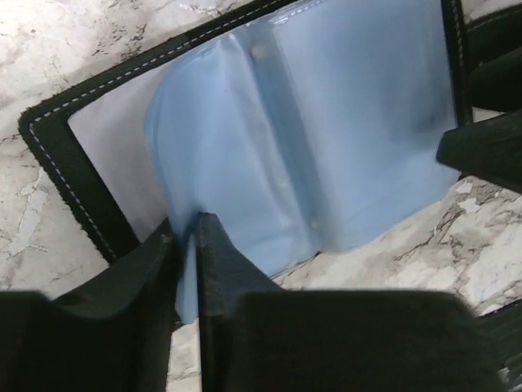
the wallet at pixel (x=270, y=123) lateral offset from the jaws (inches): right: 1.2
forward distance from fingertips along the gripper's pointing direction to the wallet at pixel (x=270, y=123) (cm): 2.5
